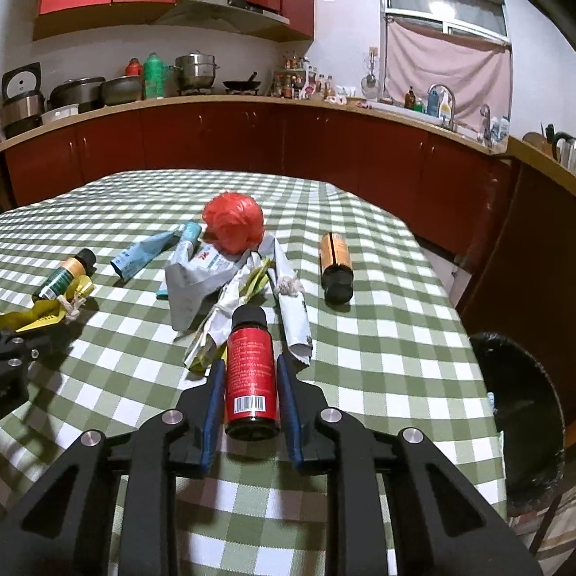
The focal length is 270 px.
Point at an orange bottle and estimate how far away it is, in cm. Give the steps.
Position in the image: (335, 262)
Endpoints: (320, 270), (352, 267)
Apparent span = √((352 - 320)² + (270 - 267)²) = 32 px
True span ≈ 2.4 cm
Depth = focal length × true span / apparent span = 270 × 2.4 / 32 = 20.2 cm
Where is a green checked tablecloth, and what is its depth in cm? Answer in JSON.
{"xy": [379, 377], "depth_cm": 14.0}
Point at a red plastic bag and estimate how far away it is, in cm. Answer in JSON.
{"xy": [233, 224], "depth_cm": 20.8}
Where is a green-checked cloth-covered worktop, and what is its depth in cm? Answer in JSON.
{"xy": [379, 355], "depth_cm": 15.3}
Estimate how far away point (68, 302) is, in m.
0.16
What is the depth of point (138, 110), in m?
1.02
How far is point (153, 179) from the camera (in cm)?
50.1
